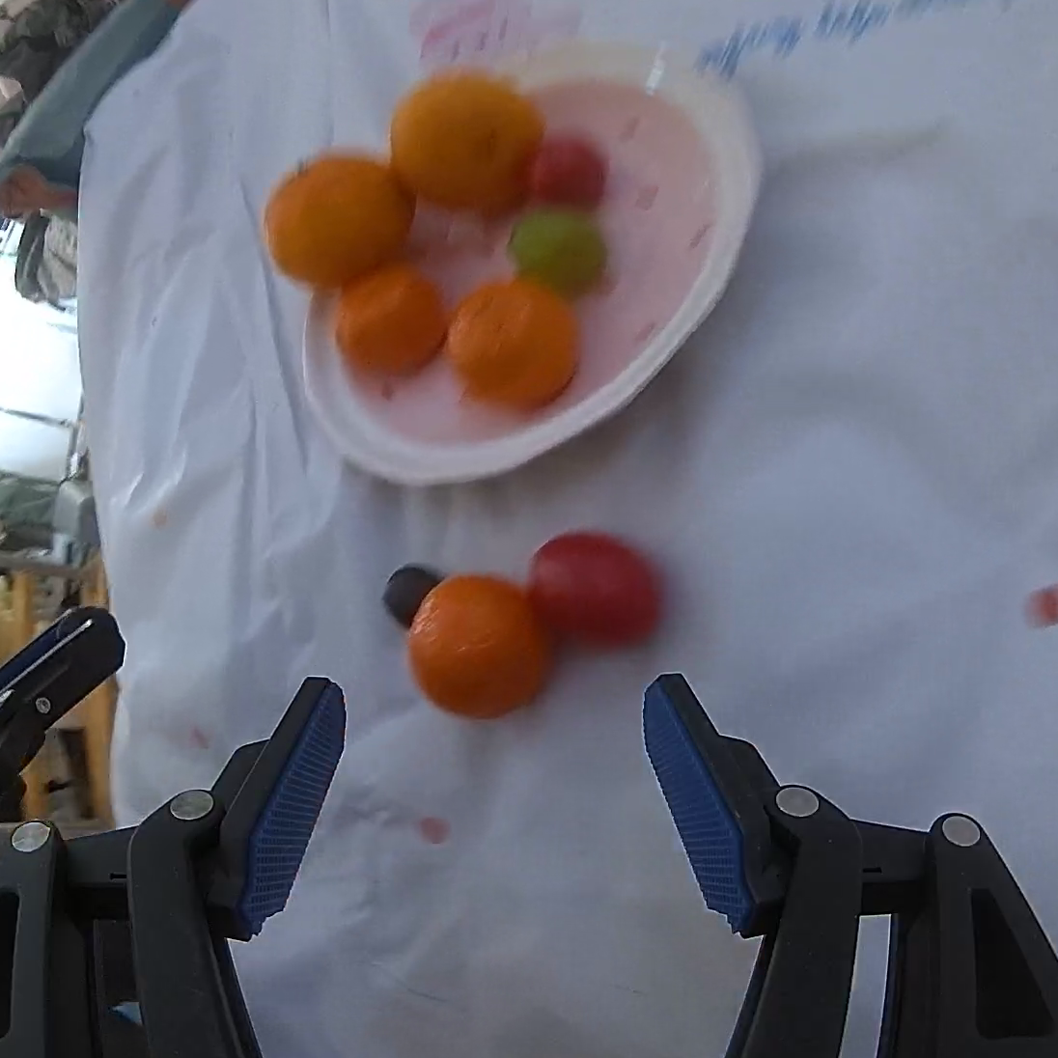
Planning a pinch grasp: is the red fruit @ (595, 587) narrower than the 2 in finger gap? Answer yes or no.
yes
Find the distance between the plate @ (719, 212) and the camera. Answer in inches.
5.7 in
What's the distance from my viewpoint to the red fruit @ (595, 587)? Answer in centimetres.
15.2 cm
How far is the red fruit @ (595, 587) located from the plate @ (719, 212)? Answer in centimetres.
11.5 cm
